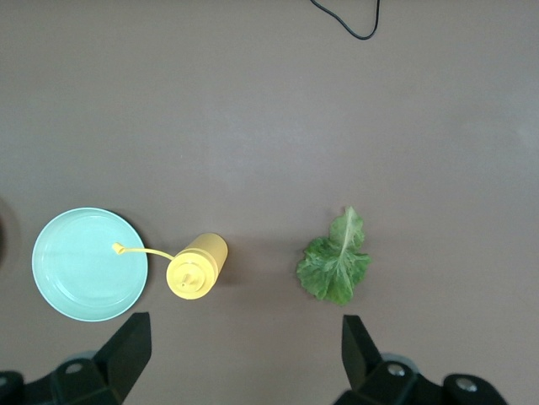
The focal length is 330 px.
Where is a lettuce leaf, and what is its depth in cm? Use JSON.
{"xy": [332, 267], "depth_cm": 56.0}
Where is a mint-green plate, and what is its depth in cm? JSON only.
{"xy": [90, 283], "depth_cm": 57.4}
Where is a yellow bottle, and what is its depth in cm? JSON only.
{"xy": [194, 270], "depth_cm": 41.0}
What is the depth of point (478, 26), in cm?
55.3
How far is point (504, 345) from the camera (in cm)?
58.6
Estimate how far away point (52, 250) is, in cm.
56.3
